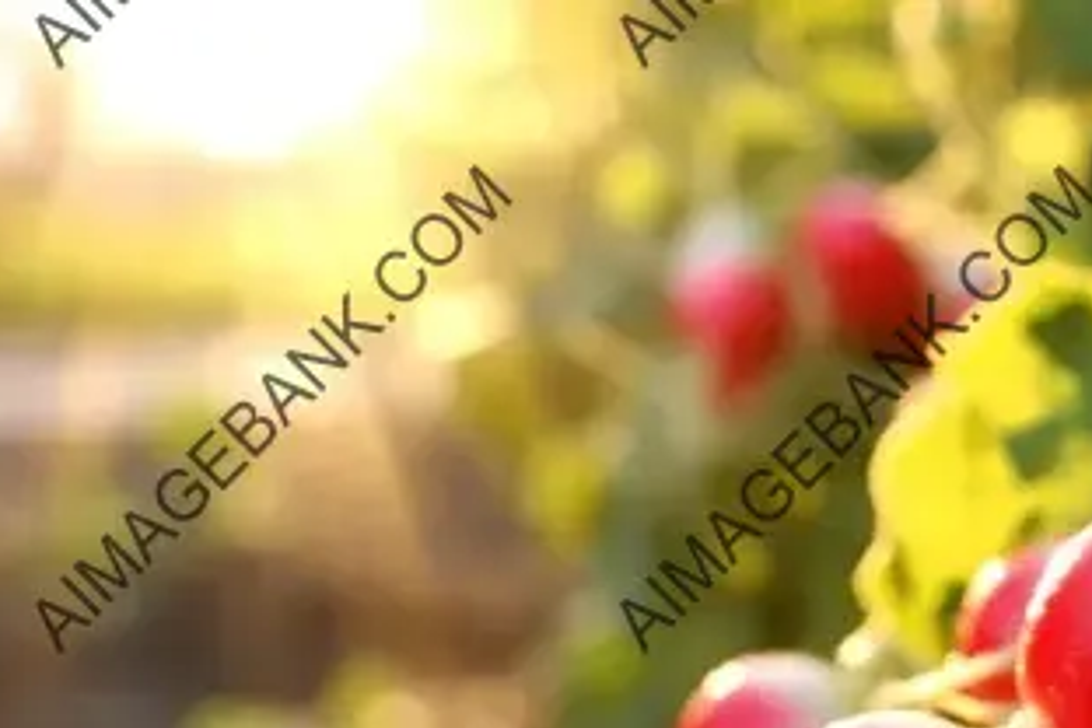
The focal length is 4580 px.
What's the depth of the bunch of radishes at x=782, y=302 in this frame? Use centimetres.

It's roughly 90.1 cm from the lens.

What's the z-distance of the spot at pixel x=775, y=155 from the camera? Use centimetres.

The depth is 106.0 cm.

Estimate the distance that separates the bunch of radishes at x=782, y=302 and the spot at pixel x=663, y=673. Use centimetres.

approx 11.7 cm

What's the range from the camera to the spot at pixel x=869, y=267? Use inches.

Roughly 33.1 in.

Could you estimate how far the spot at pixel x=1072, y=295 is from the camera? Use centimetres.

The camera is 53.0 cm from the spot at pixel x=1072, y=295.

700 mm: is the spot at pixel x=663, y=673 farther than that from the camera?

Yes

